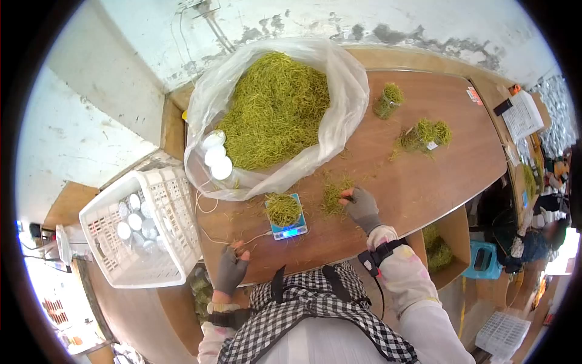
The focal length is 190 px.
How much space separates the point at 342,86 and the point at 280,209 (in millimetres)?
448

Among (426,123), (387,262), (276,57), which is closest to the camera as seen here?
(387,262)

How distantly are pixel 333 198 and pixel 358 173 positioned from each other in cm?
12.8

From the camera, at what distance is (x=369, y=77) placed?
2.301ft

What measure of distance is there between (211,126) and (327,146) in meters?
0.440

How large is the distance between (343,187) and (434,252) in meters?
1.215

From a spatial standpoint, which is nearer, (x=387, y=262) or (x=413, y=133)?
(x=387, y=262)

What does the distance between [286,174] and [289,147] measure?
0.131 meters

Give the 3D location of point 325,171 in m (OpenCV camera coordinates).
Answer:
(0.080, -0.050, 0.611)

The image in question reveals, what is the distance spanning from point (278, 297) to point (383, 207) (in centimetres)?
45.4

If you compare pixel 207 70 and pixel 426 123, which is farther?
pixel 426 123

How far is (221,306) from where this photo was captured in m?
0.326

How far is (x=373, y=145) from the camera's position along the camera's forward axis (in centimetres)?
63.8

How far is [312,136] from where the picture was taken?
0.598m

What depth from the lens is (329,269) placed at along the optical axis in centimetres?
47.7

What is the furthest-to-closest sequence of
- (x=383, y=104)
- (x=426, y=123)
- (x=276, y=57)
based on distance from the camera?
(x=383, y=104) > (x=426, y=123) > (x=276, y=57)

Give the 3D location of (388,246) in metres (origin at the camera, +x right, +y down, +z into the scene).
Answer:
(0.200, 0.138, 0.379)

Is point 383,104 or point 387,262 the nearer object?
point 387,262

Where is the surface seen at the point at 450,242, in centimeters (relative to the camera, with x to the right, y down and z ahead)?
(120.9, 45.4, 109.9)

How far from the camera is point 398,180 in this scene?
0.615 metres

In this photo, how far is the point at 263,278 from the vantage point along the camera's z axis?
0.549m

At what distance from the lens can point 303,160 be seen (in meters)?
0.512

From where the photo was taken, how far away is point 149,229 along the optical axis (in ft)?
2.160
